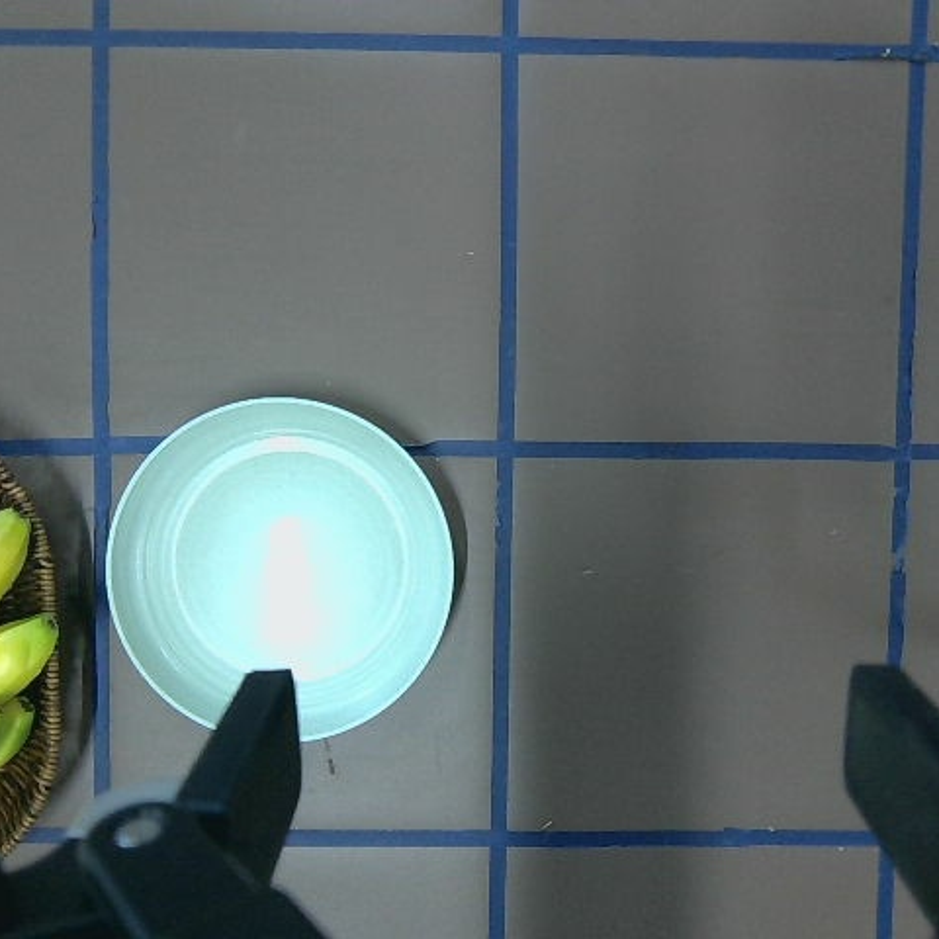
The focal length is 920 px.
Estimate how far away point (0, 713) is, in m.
0.48
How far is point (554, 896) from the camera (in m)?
0.55
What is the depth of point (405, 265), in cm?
53.1
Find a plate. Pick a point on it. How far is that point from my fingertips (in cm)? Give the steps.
Where the fingertips would meet: at (570, 688), depth: about 15.9 cm
Plate: at (278, 538), depth: about 53.3 cm
Ahead = object depth - fingertip depth = 53.3 - 15.9 = 37.4 cm
Right of the fingertips: about -14.3 cm
Down from the fingertips: about 0.4 cm
Straight-line distance = sqrt(ahead^2 + right^2 + down^2) = sqrt(37.4^2 + (-14.3)^2 + 0.4^2) = 40.0 cm
